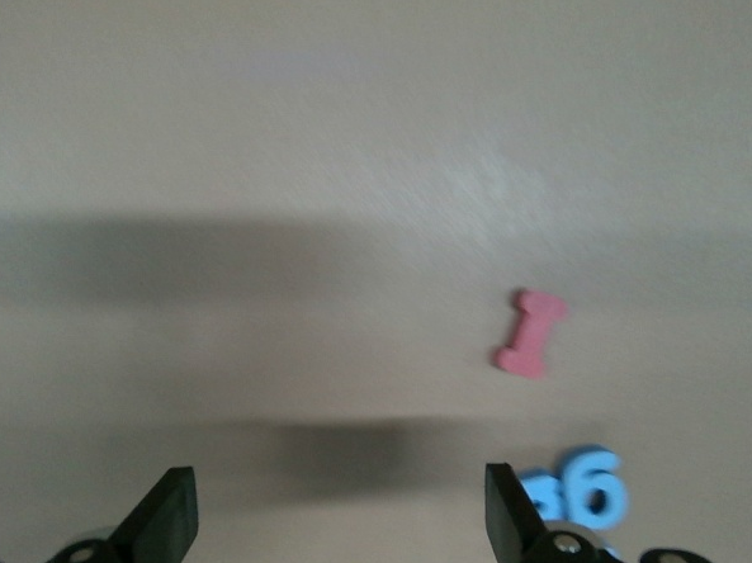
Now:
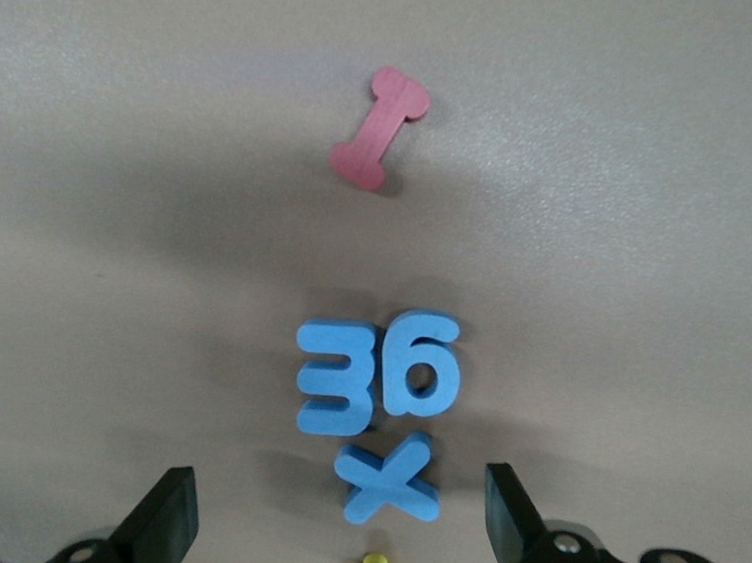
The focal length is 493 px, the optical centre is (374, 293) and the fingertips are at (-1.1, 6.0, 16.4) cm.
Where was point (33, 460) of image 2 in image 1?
out of view
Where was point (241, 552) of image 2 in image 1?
out of view
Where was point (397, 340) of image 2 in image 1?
[573, 475]
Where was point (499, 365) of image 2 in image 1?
[660, 485]
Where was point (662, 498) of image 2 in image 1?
out of view
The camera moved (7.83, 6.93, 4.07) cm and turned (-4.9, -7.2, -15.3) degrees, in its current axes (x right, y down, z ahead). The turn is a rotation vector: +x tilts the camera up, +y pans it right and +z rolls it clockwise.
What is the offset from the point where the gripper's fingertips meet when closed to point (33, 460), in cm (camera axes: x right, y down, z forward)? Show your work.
Match in image 1: out of view, so can't triangulate
Depth by eye ≈ 17.1 cm
Right of the camera ≈ -12.0 cm
Down from the camera ≈ 5.9 cm
Offset = (right, down, depth) - fingertips = (-12.0, 5.9, 17.1) - (-1.1, 6.0, 16.4) = (-10.9, -0.1, 0.7) cm
Would the fingertips close on that exact spot? no
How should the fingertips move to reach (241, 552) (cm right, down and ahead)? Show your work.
Match in image 1: out of view, so can't triangulate
Depth by eye ≈ 17.3 cm
Right of the camera = (x - centre x) × depth / focal length = (241 - 374) × 17.3 / 493 = -4.7 cm
Down from the camera = (y - centre y) × depth / focal length = (552 - 293) × 17.3 / 493 = 9.1 cm
Offset = (right, down, depth) - fingertips = (-4.7, 9.1, 17.3) - (-1.1, 6.0, 16.4) = (-3.6, 3.1, 0.9) cm
Would the fingertips close on that exact spot? no
